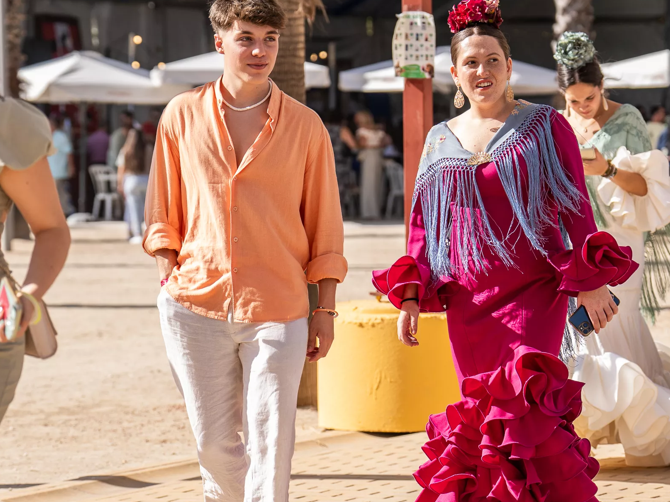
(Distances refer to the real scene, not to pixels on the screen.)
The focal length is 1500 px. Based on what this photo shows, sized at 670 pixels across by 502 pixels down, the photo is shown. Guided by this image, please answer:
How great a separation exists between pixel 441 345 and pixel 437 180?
8.69ft

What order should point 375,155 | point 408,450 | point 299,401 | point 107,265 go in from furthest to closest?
point 375,155 → point 107,265 → point 299,401 → point 408,450

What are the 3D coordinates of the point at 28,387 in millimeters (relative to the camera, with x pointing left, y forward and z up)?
(2039, 10098, -909)

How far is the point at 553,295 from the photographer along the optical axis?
511 cm

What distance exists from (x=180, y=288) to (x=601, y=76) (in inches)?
105

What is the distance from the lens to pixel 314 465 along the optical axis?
709cm

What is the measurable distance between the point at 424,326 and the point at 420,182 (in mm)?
2546

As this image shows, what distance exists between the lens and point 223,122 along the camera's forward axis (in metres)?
4.85

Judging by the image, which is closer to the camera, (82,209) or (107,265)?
(107,265)

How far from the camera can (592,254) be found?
4979 mm

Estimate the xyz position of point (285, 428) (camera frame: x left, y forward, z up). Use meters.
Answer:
(0.16, 4.73, -0.56)

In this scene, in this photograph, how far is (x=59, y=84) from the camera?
23667mm

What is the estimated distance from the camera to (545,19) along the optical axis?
34.8m

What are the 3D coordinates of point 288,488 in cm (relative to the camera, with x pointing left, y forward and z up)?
(15, 496, -78)

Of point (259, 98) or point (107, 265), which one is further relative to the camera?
point (107, 265)

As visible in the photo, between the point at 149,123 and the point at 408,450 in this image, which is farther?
the point at 149,123

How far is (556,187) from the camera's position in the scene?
16.7 feet

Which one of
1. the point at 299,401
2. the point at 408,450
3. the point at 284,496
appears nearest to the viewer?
the point at 284,496

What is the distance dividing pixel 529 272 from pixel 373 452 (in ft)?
8.25

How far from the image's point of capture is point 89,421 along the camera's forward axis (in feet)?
28.8

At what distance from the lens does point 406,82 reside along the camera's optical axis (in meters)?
7.78

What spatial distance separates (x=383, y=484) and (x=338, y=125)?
22.6m

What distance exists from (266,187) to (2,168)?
1413 millimetres
